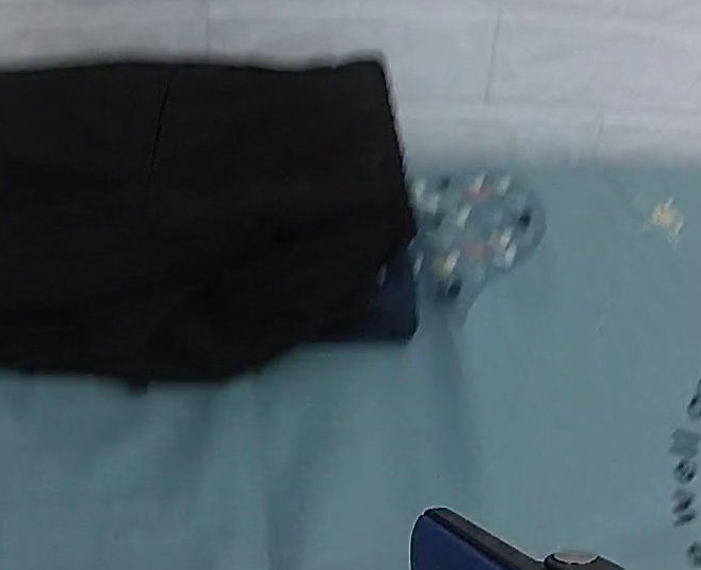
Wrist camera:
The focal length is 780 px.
**how far apart the spot at (538,307) and the spot at (392,271)
Give it in cm.**
8.1cm

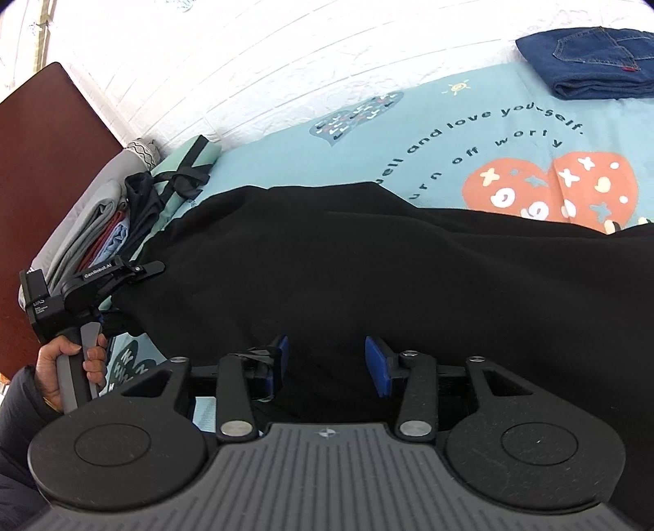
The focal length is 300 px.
**how far apart the spot at (229,407) and the spot at (548,185)
Give it in cm.**
26.5cm

